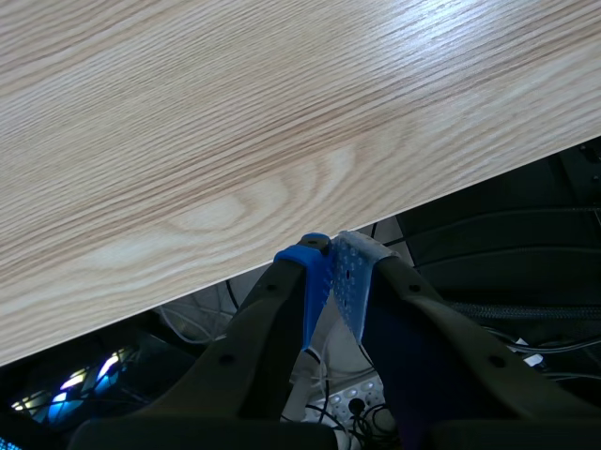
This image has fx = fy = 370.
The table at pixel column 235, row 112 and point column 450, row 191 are ten centimetres apart.
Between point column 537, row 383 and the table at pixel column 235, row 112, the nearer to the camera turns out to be point column 537, row 383.
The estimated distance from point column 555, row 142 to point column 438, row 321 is eleven centimetres.
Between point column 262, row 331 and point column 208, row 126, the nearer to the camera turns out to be point column 262, row 331.
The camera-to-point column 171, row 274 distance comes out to seventeen centimetres.
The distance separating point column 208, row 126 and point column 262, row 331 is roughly twelve centimetres.
